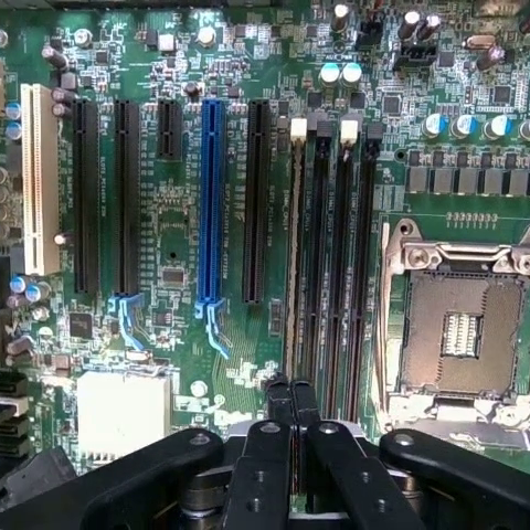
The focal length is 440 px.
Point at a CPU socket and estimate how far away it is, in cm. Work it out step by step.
Pixel: (460, 332)
Edges: (464, 242), (464, 420)
Span in pixels = 420 − 242 = 178 px
Real span ≈ 8.2 cm
Depth = focal length × real span / span in pixels = 440 × 8.2 / 178 = 20.3 cm
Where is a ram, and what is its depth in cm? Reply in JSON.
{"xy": [295, 242], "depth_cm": 19.9}
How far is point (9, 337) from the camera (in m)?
0.219
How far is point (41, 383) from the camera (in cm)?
22.5
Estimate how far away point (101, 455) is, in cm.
21.8
